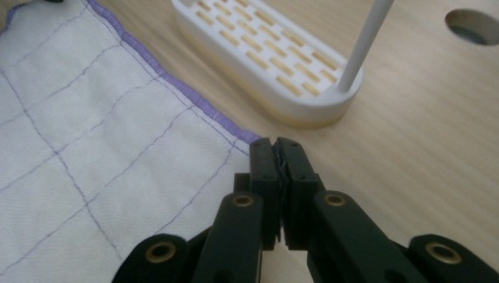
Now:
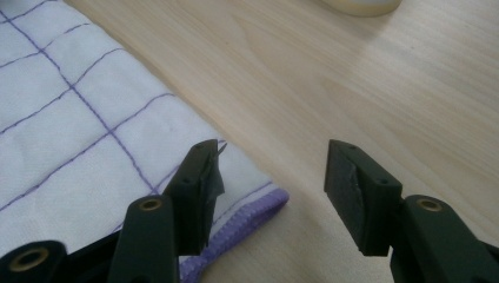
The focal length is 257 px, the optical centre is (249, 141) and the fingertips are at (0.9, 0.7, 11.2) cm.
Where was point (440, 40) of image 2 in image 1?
[384, 167]
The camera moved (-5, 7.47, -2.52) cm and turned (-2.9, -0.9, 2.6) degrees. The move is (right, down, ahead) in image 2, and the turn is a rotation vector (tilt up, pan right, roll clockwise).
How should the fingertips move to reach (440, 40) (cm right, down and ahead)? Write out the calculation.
In image 1: (384, 167)
Lens distortion: small
Corrected for the turn = (384, 167) rotated by (2.9, 0.9, -2.6) degrees = (389, 148)
Shift in y = 148 - 40 = 108 px
Pixels from centre = 148 - 141 = 7 px
Depth = (focal length * move down - pixels from centre * move ahead) / shift = (257 * 7.47 - 7 * (-2.52)) / 108 = (1919.79 - (-17.64)) / 108 = 1937.43 / 108 = 17.9 cm
Right of the camera: about 13.5 cm
Down from the camera: about -7.1 cm
From the fingertips = (right, down, depth) - fingertips = (13.5, -7.1, 17.9) - (0.9, 0.7, 11.2) = (12.6, -7.8, 6.7) cm
Would the fingertips close on that exact spot? no
